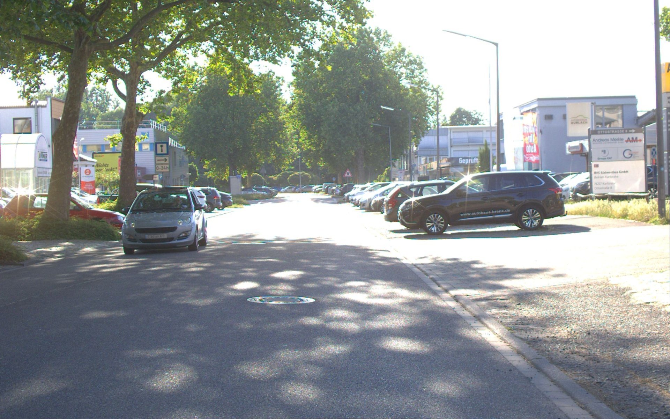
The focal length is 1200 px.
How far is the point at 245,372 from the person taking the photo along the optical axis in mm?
9851

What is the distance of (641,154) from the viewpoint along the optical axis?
56.6 m

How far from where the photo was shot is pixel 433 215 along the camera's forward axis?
33.5 meters

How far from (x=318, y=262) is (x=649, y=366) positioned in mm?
12857

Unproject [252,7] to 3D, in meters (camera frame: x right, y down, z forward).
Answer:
(-2.87, -7.00, 42.71)

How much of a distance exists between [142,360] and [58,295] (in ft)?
21.7

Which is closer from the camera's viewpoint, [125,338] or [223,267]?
[125,338]

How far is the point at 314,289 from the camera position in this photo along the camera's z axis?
17.0 m

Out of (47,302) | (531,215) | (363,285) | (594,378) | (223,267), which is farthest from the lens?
(531,215)

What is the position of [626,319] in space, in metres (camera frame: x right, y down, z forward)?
(3.12, 1.20, 12.68)

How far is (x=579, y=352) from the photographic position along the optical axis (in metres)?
10.8

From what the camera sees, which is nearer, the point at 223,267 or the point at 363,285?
the point at 363,285

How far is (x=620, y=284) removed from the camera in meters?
16.1

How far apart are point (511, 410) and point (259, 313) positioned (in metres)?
5.95

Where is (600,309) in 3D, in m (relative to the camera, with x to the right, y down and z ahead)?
(3.03, 1.18, 13.58)

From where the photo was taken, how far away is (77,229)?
3580 cm

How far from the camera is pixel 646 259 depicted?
19669 millimetres

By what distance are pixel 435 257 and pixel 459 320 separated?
1026 centimetres

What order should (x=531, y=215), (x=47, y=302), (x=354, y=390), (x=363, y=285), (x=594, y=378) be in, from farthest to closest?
(x=531, y=215), (x=363, y=285), (x=47, y=302), (x=594, y=378), (x=354, y=390)

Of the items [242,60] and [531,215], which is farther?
[242,60]

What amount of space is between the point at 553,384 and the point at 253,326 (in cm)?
428

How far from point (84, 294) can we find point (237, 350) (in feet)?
19.6

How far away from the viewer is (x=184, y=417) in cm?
801
